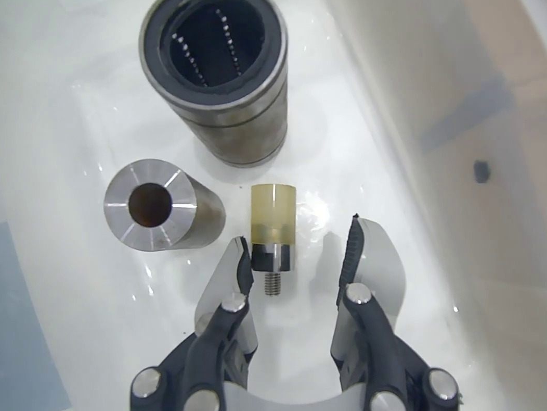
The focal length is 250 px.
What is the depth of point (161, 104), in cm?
14.7
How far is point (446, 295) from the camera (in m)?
0.152
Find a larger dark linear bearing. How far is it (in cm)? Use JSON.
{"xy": [213, 37], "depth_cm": 9.5}
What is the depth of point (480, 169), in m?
0.109
